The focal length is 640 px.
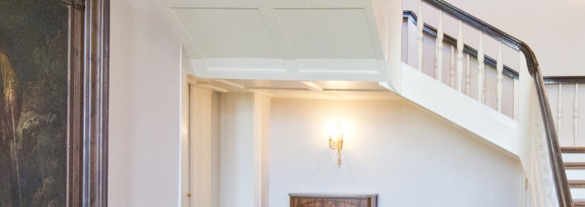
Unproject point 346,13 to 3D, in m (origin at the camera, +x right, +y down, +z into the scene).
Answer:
(0.34, -0.54, 3.93)

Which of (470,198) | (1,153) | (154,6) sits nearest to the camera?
(1,153)

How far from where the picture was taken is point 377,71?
442 cm

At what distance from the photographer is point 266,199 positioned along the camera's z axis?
6.50 meters

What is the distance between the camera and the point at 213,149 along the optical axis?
614cm

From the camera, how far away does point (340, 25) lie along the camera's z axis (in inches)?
159

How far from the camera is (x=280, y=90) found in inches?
231

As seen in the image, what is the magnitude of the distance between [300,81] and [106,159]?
1.69m

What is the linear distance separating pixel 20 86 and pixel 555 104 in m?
4.57

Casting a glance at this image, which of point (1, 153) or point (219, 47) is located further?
point (219, 47)

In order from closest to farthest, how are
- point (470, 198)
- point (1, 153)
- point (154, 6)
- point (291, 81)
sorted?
point (1, 153), point (154, 6), point (291, 81), point (470, 198)

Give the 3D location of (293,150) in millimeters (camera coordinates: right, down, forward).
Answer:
(37, 472, 6538)

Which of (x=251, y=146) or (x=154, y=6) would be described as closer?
(x=154, y=6)

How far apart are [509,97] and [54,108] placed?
14.0 ft

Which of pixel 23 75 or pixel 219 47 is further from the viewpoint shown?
pixel 219 47

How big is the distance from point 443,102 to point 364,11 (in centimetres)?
120

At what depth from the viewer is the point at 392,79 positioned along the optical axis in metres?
4.50

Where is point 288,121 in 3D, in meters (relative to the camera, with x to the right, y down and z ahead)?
(-0.02, 0.19, 6.58)

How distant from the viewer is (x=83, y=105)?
10.9ft

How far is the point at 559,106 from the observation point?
5.45m

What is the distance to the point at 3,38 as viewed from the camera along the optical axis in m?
2.92

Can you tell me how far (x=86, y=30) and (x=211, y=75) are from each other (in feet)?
4.23

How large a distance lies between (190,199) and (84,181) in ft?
7.97
